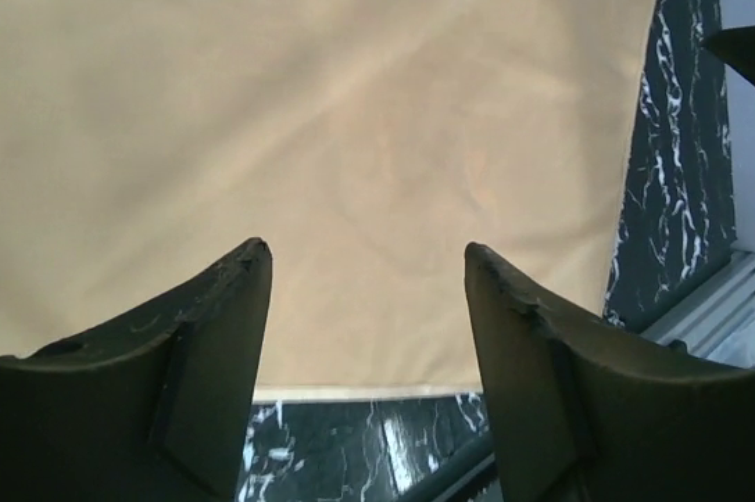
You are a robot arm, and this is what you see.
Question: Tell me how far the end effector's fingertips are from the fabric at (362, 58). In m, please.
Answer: 0.198 m

